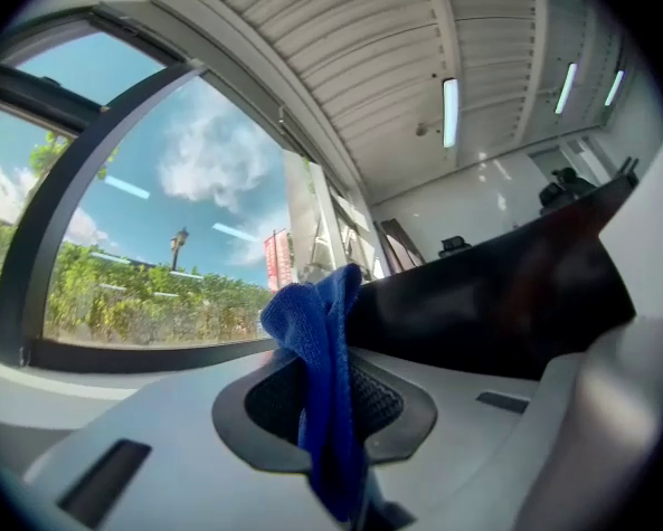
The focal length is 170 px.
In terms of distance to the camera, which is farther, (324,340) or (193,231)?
(193,231)

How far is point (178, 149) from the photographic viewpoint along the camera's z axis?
436mm

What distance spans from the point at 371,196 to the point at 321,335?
4.002 meters

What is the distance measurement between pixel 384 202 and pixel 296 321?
13.302 ft

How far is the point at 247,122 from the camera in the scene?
87.4cm

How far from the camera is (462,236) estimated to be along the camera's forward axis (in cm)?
280.9

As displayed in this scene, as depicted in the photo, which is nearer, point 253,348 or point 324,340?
point 324,340

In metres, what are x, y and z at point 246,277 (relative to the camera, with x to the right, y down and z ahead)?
(-0.370, 0.054, 0.686)

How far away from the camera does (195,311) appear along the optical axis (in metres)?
0.428

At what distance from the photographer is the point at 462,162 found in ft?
9.345

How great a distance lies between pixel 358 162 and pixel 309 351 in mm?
3302

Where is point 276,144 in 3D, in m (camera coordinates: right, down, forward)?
(-0.445, -1.016, 1.194)

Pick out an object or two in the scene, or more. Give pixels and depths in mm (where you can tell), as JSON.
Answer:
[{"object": "cloth", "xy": [319, 361], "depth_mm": 81}, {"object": "dark fridge", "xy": [501, 306]}]

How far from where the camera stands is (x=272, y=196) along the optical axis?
100.6 centimetres

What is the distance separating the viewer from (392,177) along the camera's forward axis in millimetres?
3225

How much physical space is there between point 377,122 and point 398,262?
2140mm

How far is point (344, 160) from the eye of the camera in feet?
7.834

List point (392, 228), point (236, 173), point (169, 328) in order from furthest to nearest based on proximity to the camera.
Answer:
point (392, 228) → point (236, 173) → point (169, 328)
